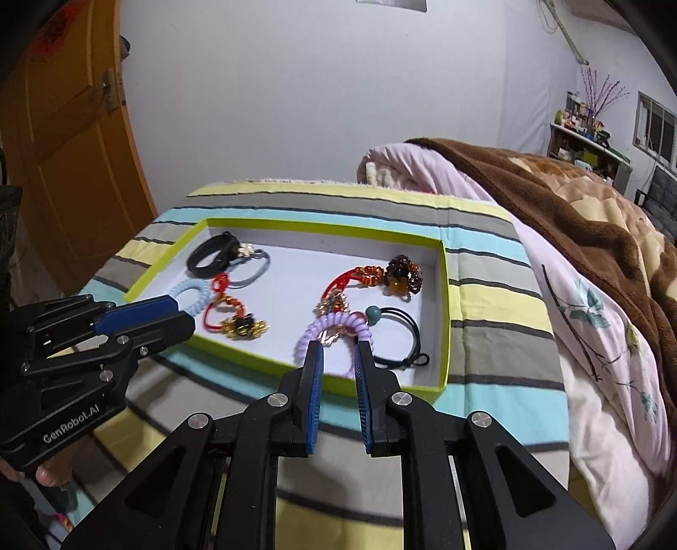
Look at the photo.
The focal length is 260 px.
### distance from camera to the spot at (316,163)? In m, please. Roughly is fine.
1.24

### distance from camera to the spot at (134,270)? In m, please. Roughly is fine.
0.28

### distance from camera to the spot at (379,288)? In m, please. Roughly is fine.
0.23

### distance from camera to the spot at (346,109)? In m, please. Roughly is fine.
1.08

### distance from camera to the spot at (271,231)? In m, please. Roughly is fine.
0.28

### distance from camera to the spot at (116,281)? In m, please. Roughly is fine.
0.26

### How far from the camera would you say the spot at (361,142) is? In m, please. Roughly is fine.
1.21

